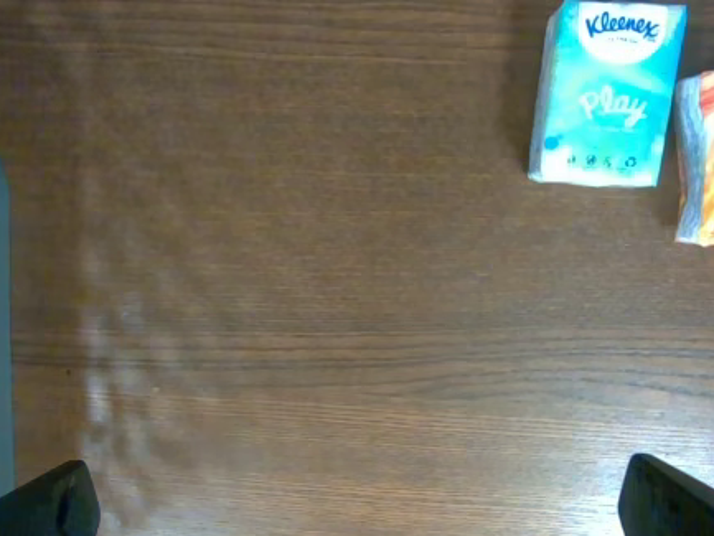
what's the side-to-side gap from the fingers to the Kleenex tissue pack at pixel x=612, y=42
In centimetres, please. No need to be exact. right: 11
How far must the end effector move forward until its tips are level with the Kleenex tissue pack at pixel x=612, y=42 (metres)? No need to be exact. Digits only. 0.18
